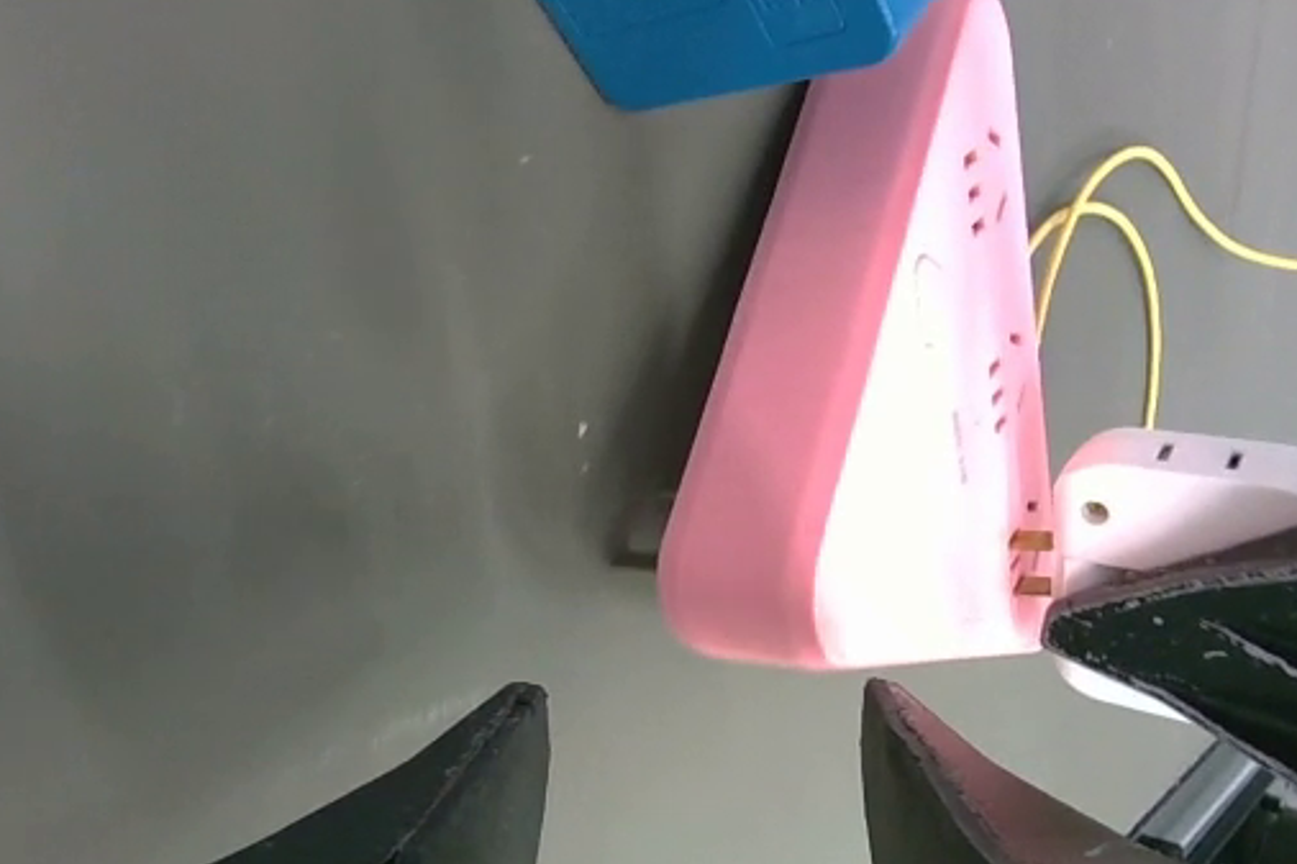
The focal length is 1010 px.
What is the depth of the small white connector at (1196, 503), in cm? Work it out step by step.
Real size ≈ 2.5 cm
Edges: (1175, 433), (1210, 549)
Apparent size = sqrt((1210 - 1175)^2 + (549 - 433)^2) = 121 px
Distance = focal length * real size / apparent size = 1010 * 2.5 / 121 = 20.9 cm
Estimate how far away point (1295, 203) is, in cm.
42.3
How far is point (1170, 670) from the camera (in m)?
0.216
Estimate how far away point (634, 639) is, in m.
0.196
